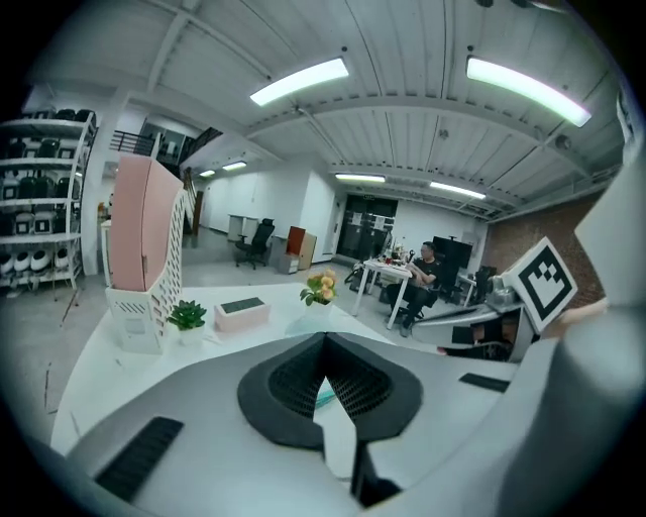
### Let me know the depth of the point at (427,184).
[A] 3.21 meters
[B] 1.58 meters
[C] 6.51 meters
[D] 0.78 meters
[A] 3.21 meters

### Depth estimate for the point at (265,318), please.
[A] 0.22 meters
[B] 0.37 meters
[B] 0.37 meters

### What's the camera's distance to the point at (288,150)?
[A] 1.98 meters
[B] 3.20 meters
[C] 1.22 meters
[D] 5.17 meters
[B] 3.20 meters

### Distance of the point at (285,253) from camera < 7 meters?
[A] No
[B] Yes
[B] Yes

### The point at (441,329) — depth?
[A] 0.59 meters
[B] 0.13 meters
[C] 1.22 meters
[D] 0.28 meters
[B] 0.13 meters

